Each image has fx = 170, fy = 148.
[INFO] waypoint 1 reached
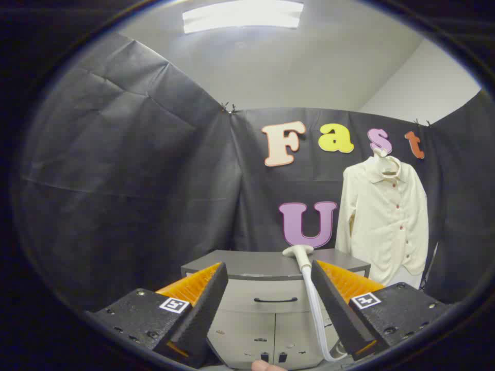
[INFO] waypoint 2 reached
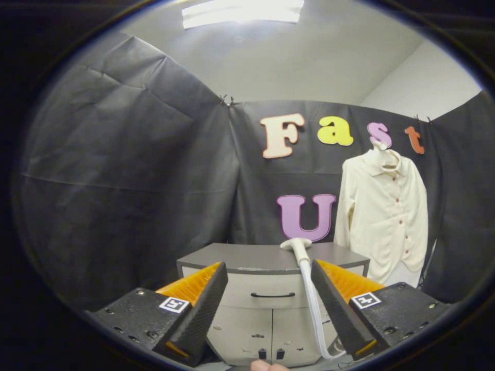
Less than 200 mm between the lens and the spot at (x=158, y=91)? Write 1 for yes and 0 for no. 0
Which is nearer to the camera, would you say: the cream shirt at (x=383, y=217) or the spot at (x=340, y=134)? The cream shirt at (x=383, y=217)
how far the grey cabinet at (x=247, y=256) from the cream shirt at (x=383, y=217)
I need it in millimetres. 498 mm
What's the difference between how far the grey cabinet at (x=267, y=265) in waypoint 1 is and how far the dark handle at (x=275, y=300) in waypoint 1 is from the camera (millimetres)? 113 mm
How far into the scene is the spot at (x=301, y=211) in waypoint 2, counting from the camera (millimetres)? 821 mm
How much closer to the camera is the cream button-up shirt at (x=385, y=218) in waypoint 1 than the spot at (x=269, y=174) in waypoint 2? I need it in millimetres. 442 mm
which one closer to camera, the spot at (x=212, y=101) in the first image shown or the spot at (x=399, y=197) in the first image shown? The spot at (x=399, y=197) in the first image shown
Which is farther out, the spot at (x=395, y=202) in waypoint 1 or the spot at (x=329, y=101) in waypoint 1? The spot at (x=329, y=101) in waypoint 1
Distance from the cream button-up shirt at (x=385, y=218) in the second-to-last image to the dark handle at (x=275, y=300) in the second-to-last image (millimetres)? 494 mm
